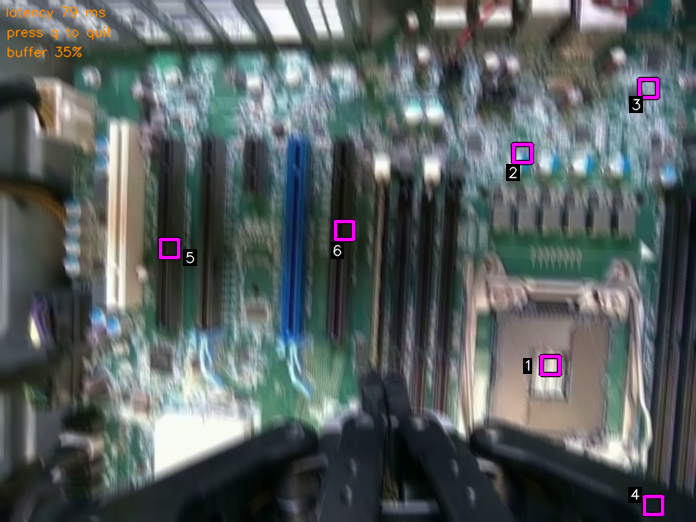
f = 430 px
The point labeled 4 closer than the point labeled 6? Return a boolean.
True
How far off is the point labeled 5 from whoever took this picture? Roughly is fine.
20 cm.
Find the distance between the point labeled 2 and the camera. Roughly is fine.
18 cm.
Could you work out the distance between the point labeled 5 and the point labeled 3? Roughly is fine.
22 cm.
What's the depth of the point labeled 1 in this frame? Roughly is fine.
19 cm.
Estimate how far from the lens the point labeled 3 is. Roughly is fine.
18 cm.
